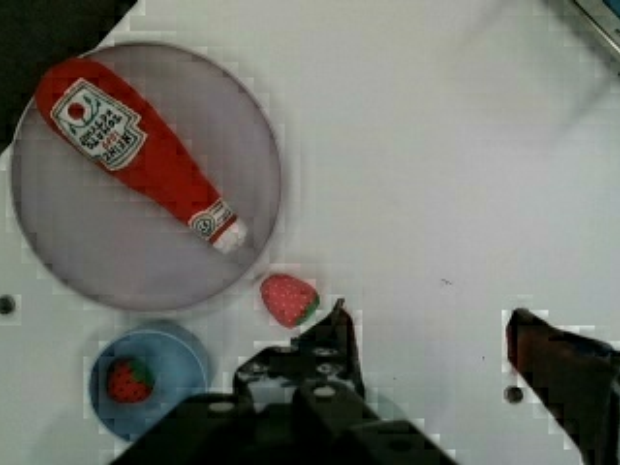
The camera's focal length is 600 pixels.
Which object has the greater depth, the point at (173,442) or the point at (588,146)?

The point at (588,146)

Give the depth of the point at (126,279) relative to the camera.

Approximately 56.8 cm

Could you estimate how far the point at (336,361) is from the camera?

Approximately 12.5 cm

